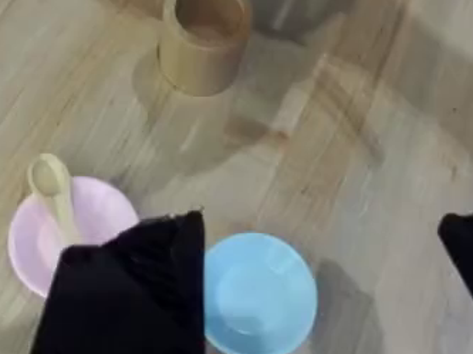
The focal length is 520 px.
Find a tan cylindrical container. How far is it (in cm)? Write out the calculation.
Position in the image: (205, 9)
Endpoints: (162, 31), (245, 40)
Apparent span = √((245 - 162)² + (40 - 31)²) = 83 px
Physical span ≈ 5.4 cm
Distance = focal length · physical span / apparent span = 520 · 5.4 / 83 = 33.8 cm
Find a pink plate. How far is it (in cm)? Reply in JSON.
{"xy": [104, 211], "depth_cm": 32.9}
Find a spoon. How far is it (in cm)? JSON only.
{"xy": [47, 172], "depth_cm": 32.3}
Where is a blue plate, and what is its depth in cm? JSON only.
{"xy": [259, 280], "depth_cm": 32.9}
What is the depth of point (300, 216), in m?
0.353
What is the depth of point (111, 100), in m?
0.365
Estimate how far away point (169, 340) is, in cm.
13.8
